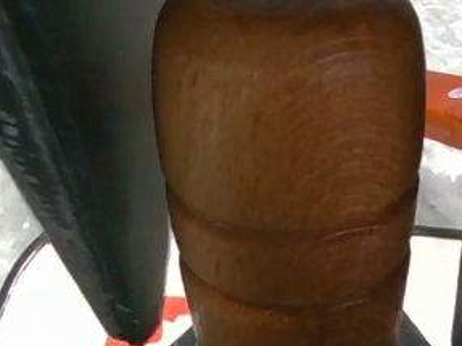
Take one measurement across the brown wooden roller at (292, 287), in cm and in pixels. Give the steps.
Real span ≈ 2.5 cm
Endpoints: (185, 287), (403, 287)
Span in pixels = 403 - 185 = 218 px
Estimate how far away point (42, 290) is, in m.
0.26
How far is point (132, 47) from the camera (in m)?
0.07
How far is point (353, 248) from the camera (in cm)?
7.3
